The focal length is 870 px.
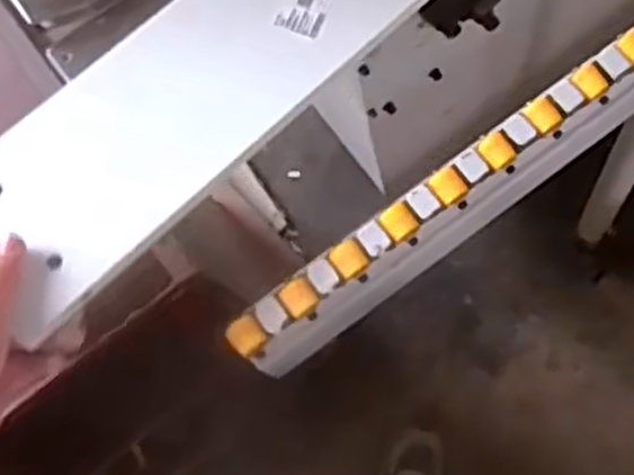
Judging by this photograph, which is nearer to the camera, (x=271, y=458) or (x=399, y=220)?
(x=399, y=220)

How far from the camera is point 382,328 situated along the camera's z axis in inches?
61.64

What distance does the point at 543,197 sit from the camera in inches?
58.35

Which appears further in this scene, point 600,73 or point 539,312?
point 539,312

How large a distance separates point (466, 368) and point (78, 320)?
39.07 inches

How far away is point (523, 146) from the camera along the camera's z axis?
69.9 centimetres

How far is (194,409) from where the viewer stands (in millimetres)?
1530

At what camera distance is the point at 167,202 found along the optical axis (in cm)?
66.5

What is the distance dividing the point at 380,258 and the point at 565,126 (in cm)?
19.0

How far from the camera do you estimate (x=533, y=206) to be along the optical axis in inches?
58.80

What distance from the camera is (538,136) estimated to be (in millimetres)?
698

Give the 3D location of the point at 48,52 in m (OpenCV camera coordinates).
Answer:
(-0.231, -0.162, 0.776)

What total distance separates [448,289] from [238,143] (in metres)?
0.94

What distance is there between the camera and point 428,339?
5.098 feet

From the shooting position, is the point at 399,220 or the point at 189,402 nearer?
the point at 399,220

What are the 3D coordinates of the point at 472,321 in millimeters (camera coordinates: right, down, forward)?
(277, 149, 1539)

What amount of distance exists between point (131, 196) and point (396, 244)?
0.681 feet

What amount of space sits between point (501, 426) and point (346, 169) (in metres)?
0.54

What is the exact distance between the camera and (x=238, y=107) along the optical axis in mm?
677

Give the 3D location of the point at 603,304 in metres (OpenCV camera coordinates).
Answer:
(0.496, 0.117, 1.479)

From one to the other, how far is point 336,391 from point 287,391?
8.5cm
